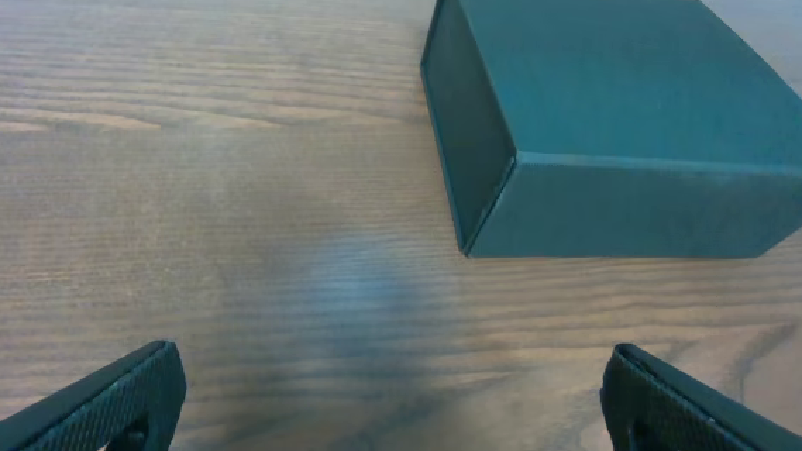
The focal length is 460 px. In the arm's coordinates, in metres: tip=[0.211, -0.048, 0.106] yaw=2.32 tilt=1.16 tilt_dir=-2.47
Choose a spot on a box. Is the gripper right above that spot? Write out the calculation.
Box: at (632, 141)
Where the gripper would land: below the image
Error right in the image ≈ 0.123 m
Error up in the image ≈ 0.128 m
Image right, in the arm's axes = (cos(yaw), sin(yaw)) = (cos(2.32), sin(2.32)) = (-0.681, 0.732)
Image up, in the arm's axes = (-sin(yaw), cos(yaw)) = (-0.732, -0.681)
Move = error right · image right + error up · image up = 0.123 · (-0.681, 0.732) + 0.128 · (-0.732, -0.681) = (-0.177, 0.003) m
Goal = tip + move = (0.211, -0.048) + (-0.177, 0.003) = (0.034, -0.045) m
Distance to move = √((-0.177)² + 0.003²) = 0.177 m
Lined up (within 0.02 m)? 0.177 ≥ 0.02, so no
